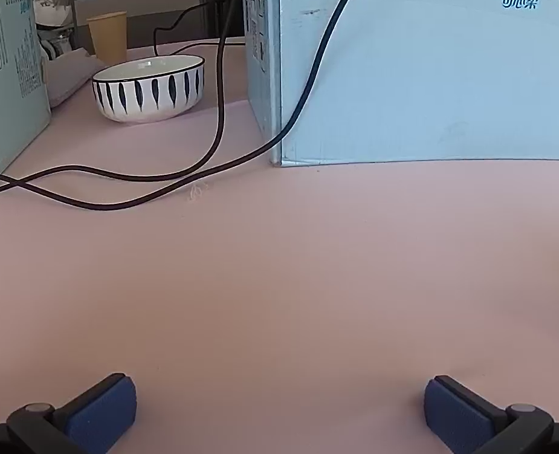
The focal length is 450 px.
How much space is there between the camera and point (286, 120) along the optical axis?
0.954 feet

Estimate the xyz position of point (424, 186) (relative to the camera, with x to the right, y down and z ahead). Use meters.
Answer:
(0.094, -0.028, 0.285)

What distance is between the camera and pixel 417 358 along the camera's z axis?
0.163 meters

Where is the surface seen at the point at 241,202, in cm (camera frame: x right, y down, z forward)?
(-2.3, -1.5, 26.9)

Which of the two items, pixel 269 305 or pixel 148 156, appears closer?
pixel 269 305

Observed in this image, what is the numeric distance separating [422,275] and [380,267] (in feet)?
0.069

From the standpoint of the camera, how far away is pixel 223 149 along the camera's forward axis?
0.340 m

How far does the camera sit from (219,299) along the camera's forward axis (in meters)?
0.195

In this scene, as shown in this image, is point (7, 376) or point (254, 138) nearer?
point (7, 376)

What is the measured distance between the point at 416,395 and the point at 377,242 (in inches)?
3.83

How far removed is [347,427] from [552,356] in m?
0.095

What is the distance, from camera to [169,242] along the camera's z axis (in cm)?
23.6

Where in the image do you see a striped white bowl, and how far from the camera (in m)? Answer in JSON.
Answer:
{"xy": [148, 87], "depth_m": 0.373}

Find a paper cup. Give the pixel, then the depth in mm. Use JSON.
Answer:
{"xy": [107, 35], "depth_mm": 690}

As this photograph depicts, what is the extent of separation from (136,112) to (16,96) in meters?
0.121

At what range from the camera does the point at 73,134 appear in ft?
1.313

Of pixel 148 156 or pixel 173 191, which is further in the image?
pixel 148 156

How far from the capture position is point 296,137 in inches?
11.74

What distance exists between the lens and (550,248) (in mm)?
225
